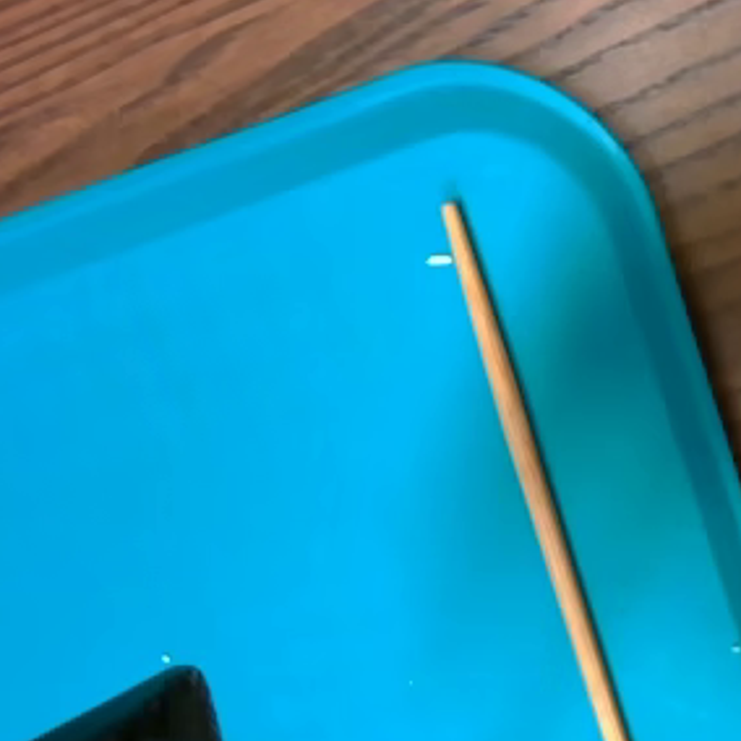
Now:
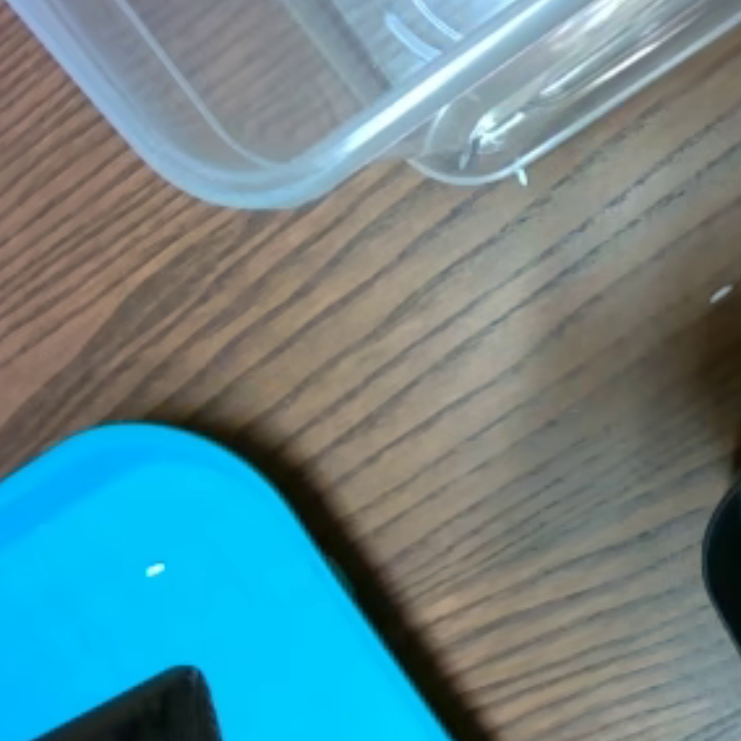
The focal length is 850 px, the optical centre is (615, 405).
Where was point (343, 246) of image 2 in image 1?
out of view
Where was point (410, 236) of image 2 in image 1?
out of view
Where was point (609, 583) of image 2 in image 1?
out of view
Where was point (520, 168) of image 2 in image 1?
out of view
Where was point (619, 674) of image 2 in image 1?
out of view
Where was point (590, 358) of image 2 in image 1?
out of view
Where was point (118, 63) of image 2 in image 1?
out of view
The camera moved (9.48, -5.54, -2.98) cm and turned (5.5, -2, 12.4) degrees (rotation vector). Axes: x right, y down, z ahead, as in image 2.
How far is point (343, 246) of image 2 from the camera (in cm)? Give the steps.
Same point in image 1: out of view, so can't triangulate
Depth by eye ~ 22.6 cm
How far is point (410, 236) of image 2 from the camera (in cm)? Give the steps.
Same point in image 1: out of view, so can't triangulate
Depth by eye ~ 22.3 cm
